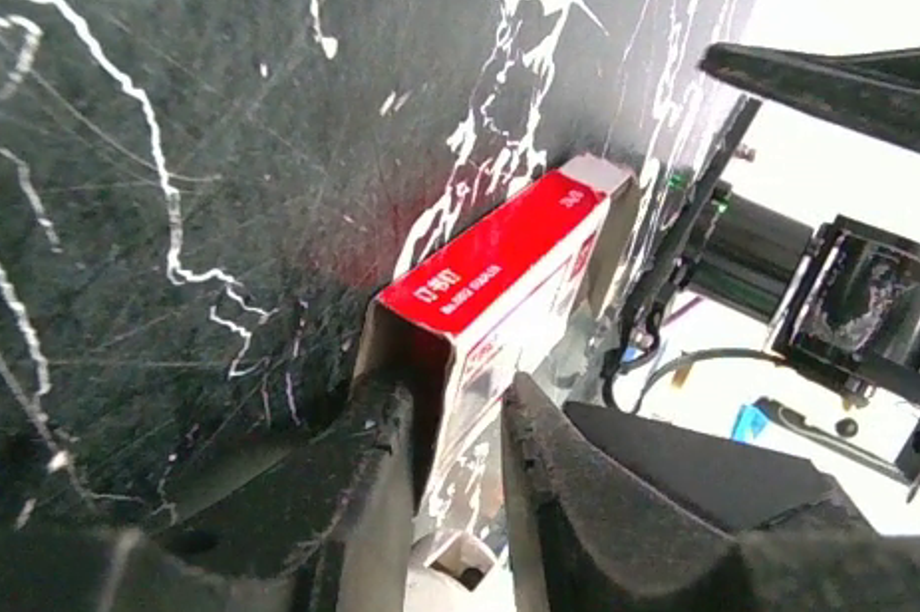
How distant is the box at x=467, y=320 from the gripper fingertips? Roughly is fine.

~2 cm.

